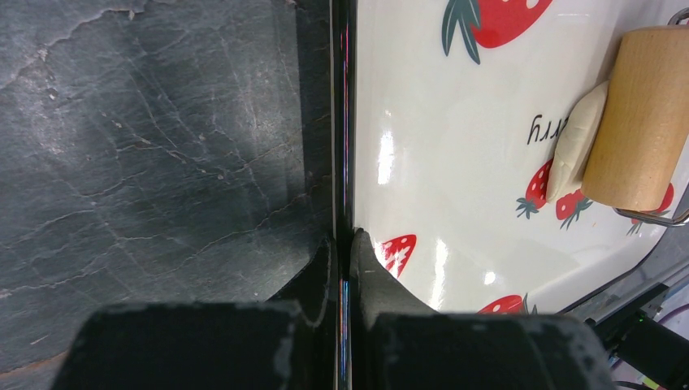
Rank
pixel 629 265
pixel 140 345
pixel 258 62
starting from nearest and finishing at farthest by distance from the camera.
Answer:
pixel 140 345, pixel 258 62, pixel 629 265

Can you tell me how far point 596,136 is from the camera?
20.7 centimetres

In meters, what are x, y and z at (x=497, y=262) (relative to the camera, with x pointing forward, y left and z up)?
(0.229, -0.096, -0.043)

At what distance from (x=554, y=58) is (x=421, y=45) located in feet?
0.288

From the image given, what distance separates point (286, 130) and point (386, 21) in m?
0.051

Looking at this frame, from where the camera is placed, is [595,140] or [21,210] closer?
[21,210]

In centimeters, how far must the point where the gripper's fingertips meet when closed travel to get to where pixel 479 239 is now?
9.7

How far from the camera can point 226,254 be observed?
131 mm

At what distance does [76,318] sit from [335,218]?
3.63 inches

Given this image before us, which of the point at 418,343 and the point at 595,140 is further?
the point at 595,140

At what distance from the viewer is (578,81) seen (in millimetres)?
194

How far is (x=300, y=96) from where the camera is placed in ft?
0.398

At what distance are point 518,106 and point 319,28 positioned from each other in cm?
11.3

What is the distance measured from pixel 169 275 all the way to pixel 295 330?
0.103 metres

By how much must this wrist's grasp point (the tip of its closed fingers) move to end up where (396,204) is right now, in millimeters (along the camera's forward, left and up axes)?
(11, -23, 15)

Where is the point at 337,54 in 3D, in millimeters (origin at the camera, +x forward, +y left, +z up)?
(117, 4, 47)

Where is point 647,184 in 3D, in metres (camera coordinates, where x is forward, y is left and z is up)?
(0.197, -0.168, 0.007)

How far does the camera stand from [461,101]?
155 mm

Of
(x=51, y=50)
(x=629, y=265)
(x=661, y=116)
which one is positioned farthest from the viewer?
(x=629, y=265)

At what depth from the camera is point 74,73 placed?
8.9cm

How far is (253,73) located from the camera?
0.362 ft

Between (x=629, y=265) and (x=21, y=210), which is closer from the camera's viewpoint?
(x=21, y=210)

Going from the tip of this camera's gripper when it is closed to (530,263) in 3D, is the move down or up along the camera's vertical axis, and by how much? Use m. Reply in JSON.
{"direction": "down", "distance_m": 0.030}

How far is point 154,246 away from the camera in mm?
117

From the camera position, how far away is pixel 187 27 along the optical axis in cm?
9.7

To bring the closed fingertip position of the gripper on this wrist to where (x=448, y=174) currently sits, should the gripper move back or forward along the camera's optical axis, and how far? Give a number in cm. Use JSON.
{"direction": "forward", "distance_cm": 2.1}

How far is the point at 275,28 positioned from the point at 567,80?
161 millimetres
